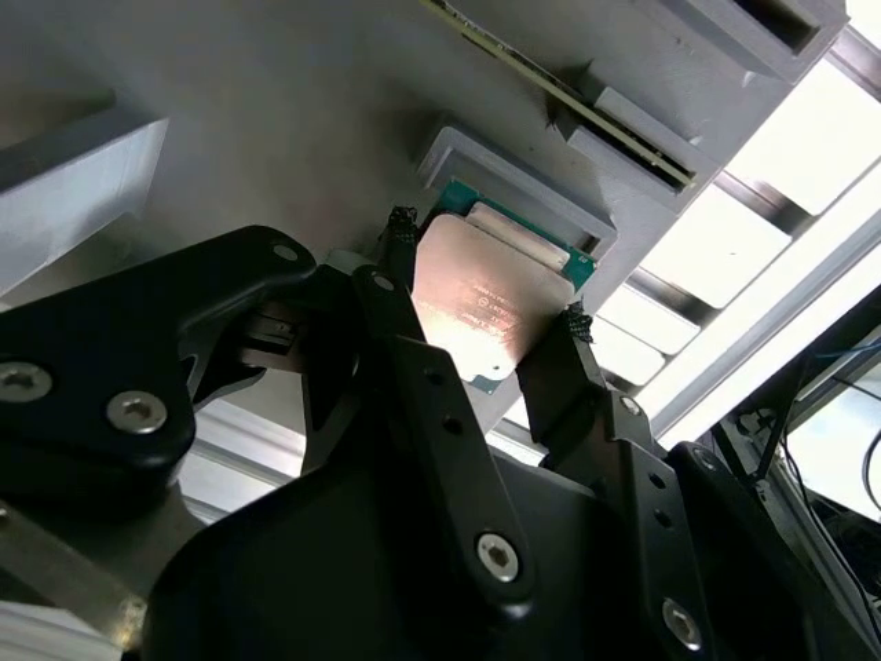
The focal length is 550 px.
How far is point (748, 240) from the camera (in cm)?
17.1
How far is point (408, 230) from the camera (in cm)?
13.6
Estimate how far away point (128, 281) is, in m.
0.084
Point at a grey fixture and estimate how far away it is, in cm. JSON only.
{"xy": [277, 112], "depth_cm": 15.0}
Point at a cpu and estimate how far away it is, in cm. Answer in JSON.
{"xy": [475, 305], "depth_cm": 14.3}
